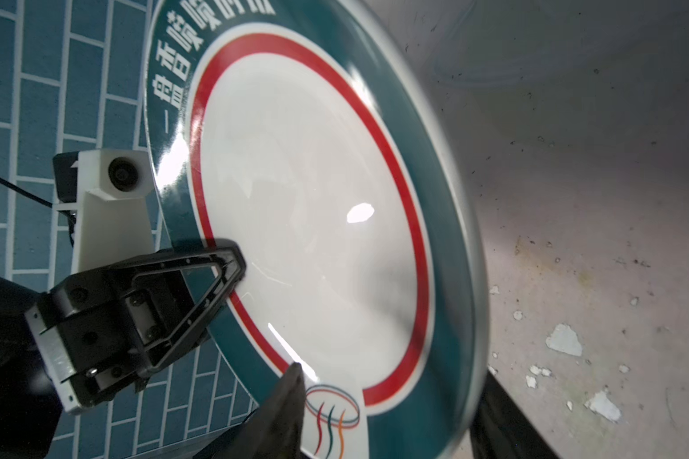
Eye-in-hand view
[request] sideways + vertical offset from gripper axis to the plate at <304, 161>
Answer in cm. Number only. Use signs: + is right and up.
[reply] (-2.7, 5.0)
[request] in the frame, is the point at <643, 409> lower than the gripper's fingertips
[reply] yes
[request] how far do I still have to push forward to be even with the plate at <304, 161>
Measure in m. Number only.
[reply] 0.046
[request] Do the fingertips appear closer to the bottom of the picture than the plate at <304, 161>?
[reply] yes
